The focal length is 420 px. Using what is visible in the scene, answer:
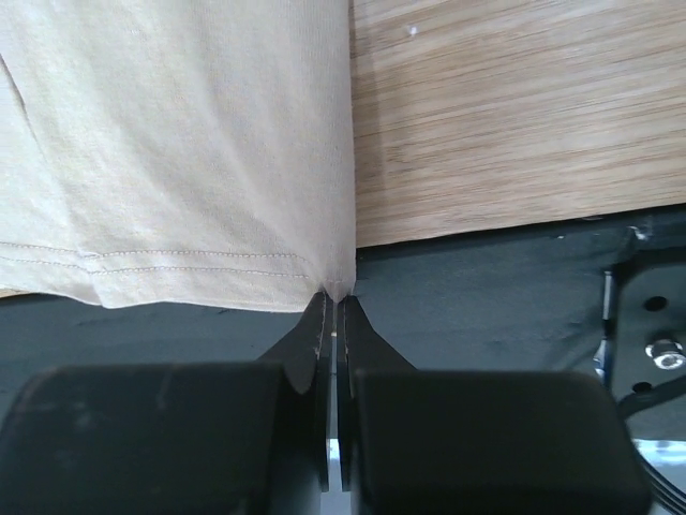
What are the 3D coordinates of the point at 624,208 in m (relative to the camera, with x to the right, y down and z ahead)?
(0.083, -0.014, 0.123)

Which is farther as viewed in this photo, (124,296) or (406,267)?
(124,296)

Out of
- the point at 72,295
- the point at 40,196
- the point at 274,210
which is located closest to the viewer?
the point at 274,210

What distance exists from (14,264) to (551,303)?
21.8 cm

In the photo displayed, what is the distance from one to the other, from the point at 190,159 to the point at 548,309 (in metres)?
0.131

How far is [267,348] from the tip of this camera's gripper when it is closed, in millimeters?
53

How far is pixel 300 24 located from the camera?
107 mm

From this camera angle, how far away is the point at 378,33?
0.355 ft

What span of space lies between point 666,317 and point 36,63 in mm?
213

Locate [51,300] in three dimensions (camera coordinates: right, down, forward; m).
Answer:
(-0.138, 0.021, 0.195)

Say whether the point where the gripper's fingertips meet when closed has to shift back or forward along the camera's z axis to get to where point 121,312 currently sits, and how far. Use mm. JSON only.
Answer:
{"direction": "forward", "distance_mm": 41}

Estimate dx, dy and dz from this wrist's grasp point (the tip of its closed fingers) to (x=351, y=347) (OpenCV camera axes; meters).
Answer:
(0.004, 0.003, -0.052)

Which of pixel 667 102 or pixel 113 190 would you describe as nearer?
pixel 667 102

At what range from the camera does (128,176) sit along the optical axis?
143mm

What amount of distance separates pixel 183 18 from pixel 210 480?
0.118 m

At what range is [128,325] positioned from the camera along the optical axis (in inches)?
7.67

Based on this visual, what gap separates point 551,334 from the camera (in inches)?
5.97

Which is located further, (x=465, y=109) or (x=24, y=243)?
(x=24, y=243)

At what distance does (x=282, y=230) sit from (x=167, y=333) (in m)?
0.089

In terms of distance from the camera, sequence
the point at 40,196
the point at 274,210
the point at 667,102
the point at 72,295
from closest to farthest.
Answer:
the point at 667,102 → the point at 274,210 → the point at 40,196 → the point at 72,295

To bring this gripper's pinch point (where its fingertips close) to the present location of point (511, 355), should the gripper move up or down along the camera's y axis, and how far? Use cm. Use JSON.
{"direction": "down", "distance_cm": 2.0}

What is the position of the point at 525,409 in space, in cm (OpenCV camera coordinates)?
(1.4, 1.2, 3.3)

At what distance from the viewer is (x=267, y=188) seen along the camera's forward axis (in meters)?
0.135

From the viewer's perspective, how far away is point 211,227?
14.8 cm

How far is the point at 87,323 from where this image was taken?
0.200 m

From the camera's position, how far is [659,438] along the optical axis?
17.2cm
